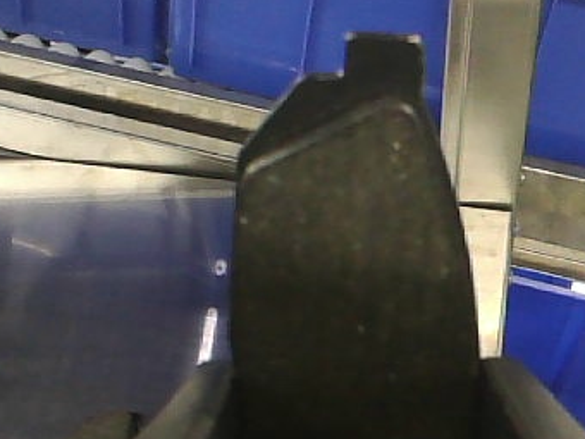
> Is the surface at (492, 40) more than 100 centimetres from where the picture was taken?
no
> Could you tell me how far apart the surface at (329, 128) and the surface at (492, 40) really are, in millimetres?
523
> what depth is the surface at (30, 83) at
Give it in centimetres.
76.8
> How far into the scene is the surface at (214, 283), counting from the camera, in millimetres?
590
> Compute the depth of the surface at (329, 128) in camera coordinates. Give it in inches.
4.3
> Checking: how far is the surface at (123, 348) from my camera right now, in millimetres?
532
